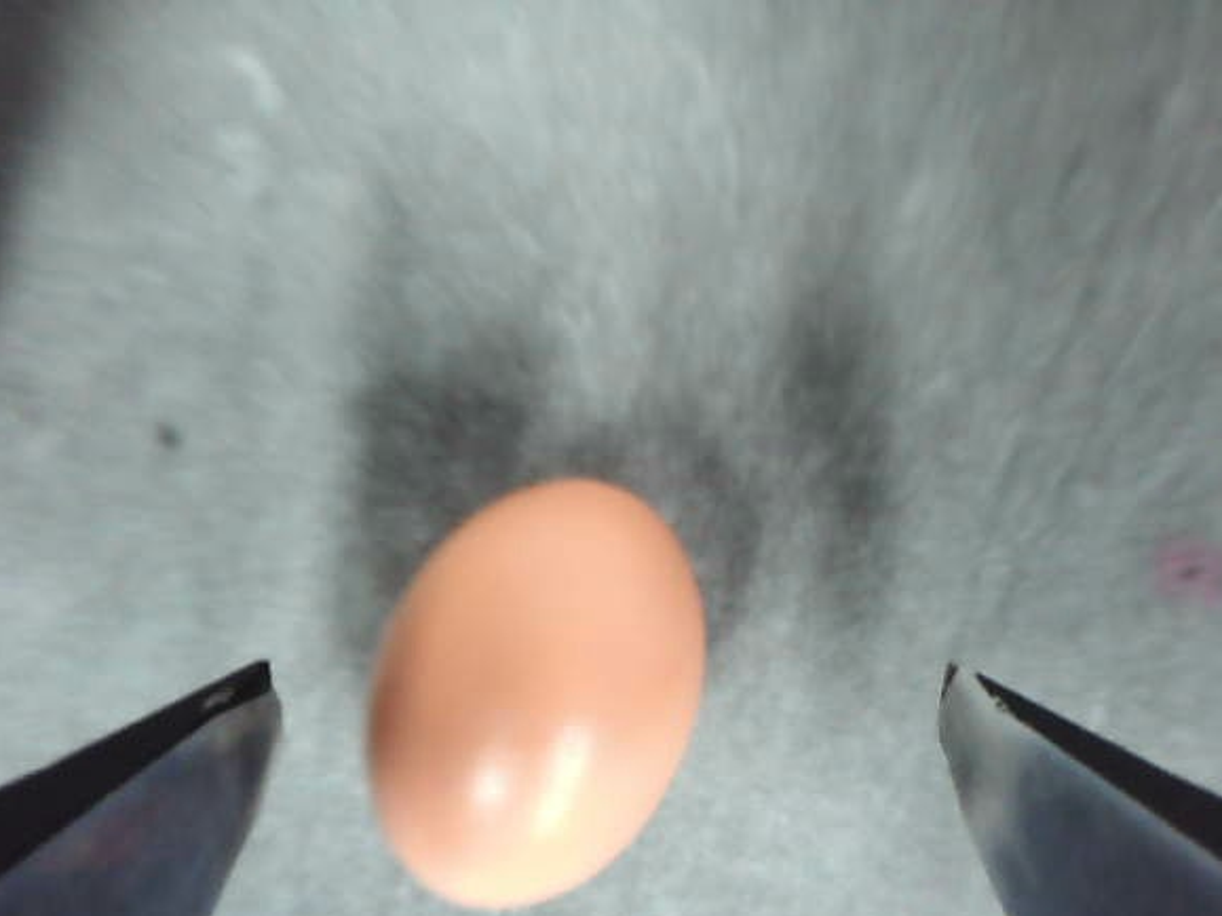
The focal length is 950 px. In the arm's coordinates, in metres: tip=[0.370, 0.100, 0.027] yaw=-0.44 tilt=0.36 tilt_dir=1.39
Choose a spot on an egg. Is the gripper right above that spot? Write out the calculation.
Egg: at (539, 689)
Where the gripper would land: (613, 687)
Error right in the image ≈ -0.008 m
Error up in the image ≈ 0.003 m
Image right, in the arm's axes = (cos(yaw), sin(yaw)) = (cos(-0.44), sin(-0.44)) = (0.905, -0.426)
Image up, in the arm's axes = (-sin(yaw), cos(yaw)) = (0.426, 0.905)
Move = error right * image right + error up * image up = -0.008 * (0.905, -0.426) + 0.003 * (0.426, 0.905) = (-0.006, 0.006) m
Goal = tip + move = (0.370, 0.100) + (-0.006, 0.006) = (0.364, 0.106) m
Distance to move = sqrt((-0.006)^2 + 0.006^2) = 0.008 m
Lined up (within 0.02 m)? 0.008 < 0.02, so yes
